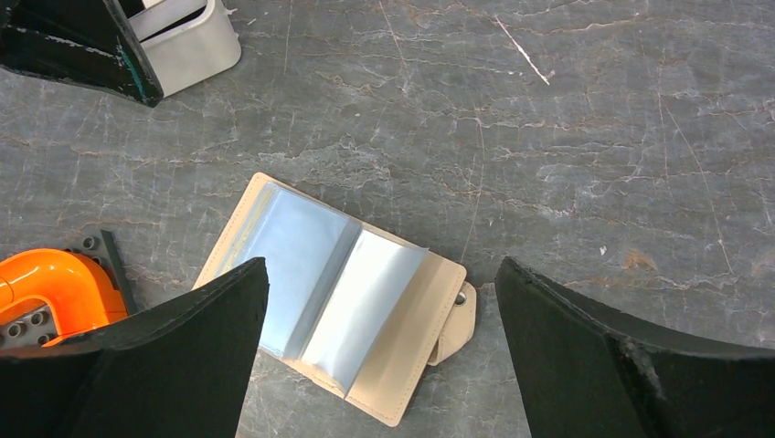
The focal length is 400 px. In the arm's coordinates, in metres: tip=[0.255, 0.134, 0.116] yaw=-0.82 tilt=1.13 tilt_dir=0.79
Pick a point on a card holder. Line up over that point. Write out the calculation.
Card holder: pixel (426, 330)
Going straight down, the gripper lands at: (394, 283)
Gap right in the picture ≈ 0.019 m
Gap up in the picture ≈ -0.027 m
Picture right, in the arm's axes = (cos(yaw), sin(yaw)) = (cos(-0.82), sin(-0.82)) = (0.682, -0.731)
Picture up, in the arm's axes = (-sin(yaw), cos(yaw)) = (0.731, 0.682)
Move = gap right × picture right + gap up × picture up = 0.019 × (0.682, -0.731) + (-0.027) × (0.731, 0.682) = (-0.007, -0.032) m
New position = tip + move = (0.255, 0.134) + (-0.007, -0.032) = (0.248, 0.102) m
Length of the move = √((-0.007)² + (-0.032)²) = 0.033 m
Lined up already (within 0.02 m)? 0.033 ≥ 0.02, so no
